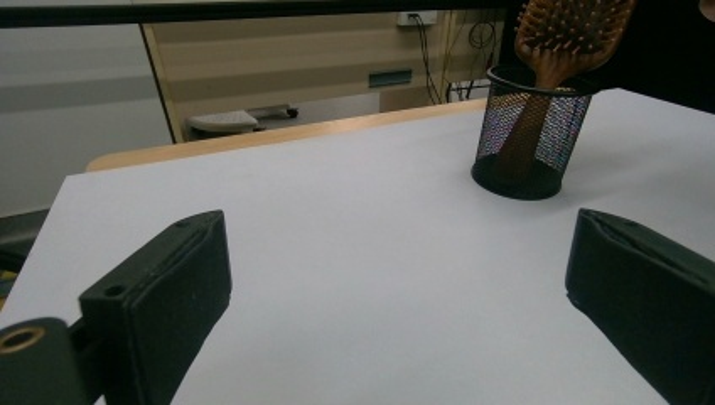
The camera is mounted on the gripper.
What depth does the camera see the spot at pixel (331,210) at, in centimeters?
around 31.1 centimeters
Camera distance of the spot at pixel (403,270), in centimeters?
around 25.0 centimeters
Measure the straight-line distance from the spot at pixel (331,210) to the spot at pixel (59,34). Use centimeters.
around 123.4 centimeters
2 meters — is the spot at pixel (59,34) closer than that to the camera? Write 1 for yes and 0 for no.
1
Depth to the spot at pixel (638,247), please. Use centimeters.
around 7.2 centimeters
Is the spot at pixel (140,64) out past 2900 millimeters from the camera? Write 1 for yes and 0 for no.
0
